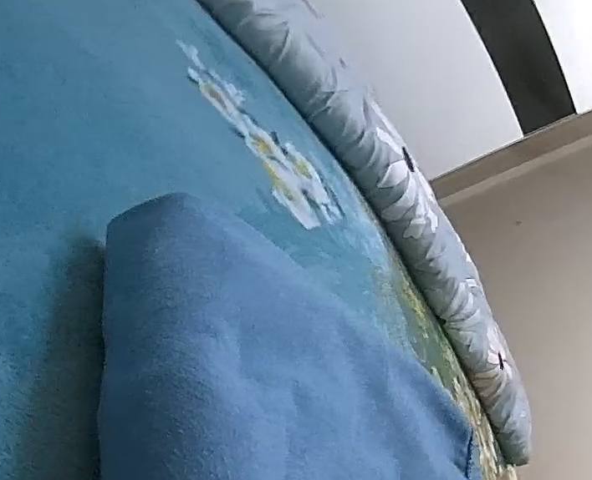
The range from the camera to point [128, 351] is 12 cm.
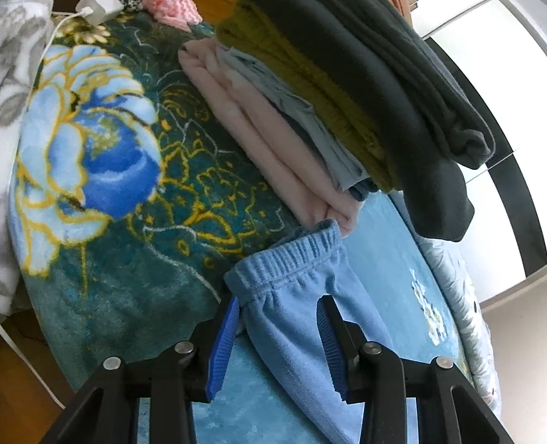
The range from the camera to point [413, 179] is 18 cm.
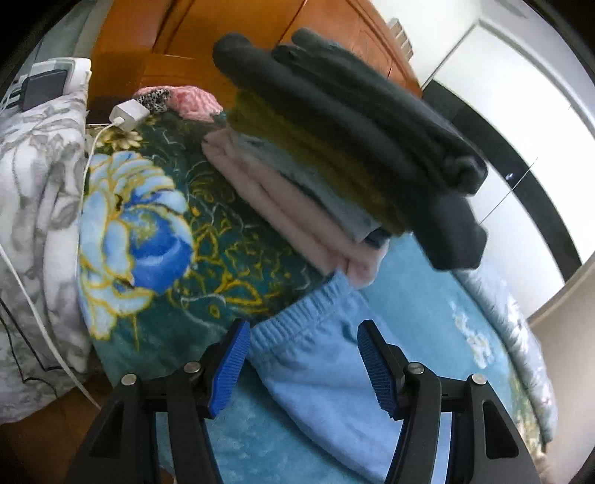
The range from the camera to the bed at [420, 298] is 37 cm.
